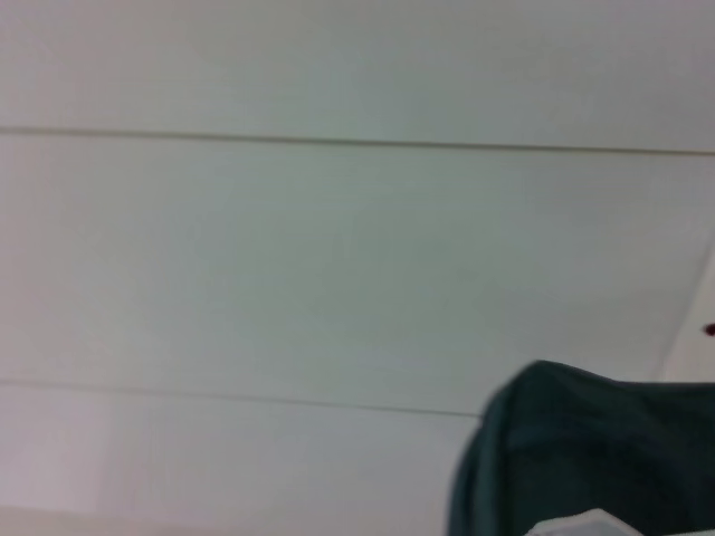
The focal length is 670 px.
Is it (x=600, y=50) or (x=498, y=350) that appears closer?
(x=600, y=50)

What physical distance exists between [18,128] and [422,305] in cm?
36.2

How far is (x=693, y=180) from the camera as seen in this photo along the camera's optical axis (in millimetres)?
500

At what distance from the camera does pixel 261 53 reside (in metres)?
0.451

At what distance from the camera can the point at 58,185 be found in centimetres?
55.0

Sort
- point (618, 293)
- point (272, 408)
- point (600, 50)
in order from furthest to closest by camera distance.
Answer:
point (272, 408)
point (618, 293)
point (600, 50)

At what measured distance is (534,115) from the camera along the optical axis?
0.467 meters

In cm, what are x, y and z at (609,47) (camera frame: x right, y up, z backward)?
(15.3, 14.0, -42.8)

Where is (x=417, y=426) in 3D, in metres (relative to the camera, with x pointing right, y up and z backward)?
(0.060, -0.180, -0.785)

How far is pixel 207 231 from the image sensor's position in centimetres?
57.6

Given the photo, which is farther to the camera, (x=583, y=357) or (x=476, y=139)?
(x=583, y=357)

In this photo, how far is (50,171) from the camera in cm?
54.0

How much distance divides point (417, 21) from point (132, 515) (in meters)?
0.879

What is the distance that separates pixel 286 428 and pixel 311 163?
404 mm

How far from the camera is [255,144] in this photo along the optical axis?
1.660 ft

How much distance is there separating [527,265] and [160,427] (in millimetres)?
496

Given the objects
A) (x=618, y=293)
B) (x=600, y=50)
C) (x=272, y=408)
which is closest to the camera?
(x=600, y=50)

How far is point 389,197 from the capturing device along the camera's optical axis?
53.1cm

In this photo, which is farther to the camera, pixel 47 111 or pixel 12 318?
pixel 12 318

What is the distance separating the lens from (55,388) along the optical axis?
2.516 ft

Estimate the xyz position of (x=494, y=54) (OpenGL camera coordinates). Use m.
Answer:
(0.083, 0.139, -0.437)

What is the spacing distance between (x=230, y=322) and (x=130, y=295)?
97 millimetres

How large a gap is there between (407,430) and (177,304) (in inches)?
12.31
